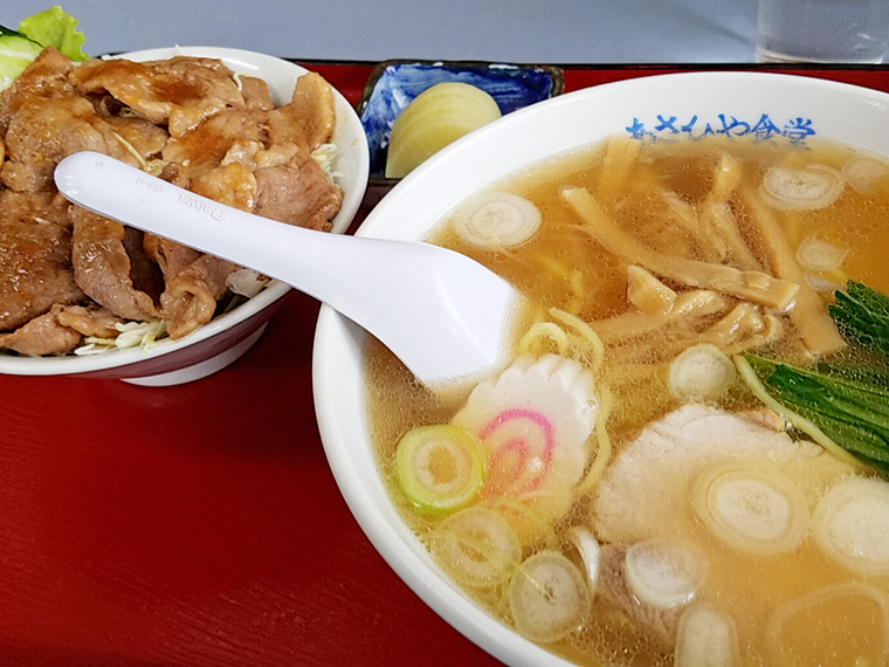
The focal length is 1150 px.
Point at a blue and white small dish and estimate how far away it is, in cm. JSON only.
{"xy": [427, 74], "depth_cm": 48.3}
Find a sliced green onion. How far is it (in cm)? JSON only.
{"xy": [752, 508], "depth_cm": 29.7}
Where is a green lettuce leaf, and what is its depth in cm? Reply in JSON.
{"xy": [55, 32], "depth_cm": 46.2}
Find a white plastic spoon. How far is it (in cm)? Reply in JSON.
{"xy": [325, 268], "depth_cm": 32.0}
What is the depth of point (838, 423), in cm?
30.4
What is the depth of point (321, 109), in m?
0.403
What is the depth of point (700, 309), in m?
0.335
